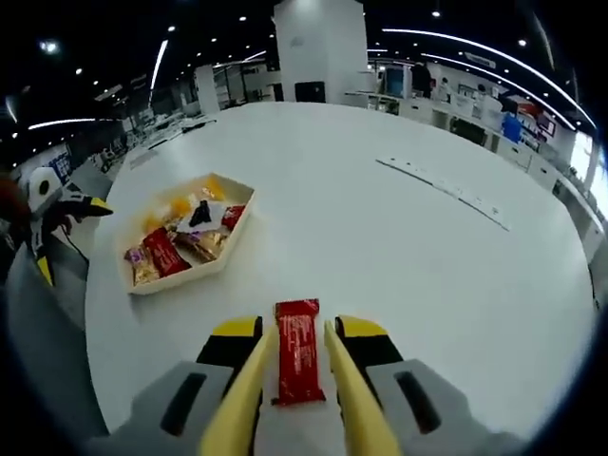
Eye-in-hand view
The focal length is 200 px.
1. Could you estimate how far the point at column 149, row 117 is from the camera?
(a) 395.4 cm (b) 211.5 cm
a
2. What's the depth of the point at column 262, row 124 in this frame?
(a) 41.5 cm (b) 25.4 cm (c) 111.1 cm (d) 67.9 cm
d
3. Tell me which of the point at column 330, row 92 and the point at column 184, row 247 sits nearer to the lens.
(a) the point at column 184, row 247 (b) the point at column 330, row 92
a
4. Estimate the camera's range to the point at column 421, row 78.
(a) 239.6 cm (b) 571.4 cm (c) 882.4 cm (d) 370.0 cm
a
